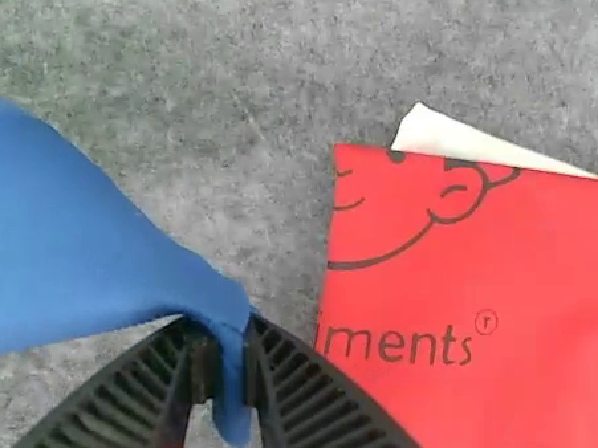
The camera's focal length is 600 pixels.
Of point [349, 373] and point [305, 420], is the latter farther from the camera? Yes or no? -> No
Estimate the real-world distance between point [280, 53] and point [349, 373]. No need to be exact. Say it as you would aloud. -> One hundred thirty-nine millimetres
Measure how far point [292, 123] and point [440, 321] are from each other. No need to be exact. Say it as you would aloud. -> One hundred seven millimetres
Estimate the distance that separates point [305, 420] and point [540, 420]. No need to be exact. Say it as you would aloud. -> One hundred ninety-one millimetres
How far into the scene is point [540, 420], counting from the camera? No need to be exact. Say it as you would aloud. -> Two hundred fifty-six millimetres
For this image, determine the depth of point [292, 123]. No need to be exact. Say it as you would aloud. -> Two hundred sixty-five millimetres
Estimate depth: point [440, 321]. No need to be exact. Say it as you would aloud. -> Two hundred fifty-five millimetres
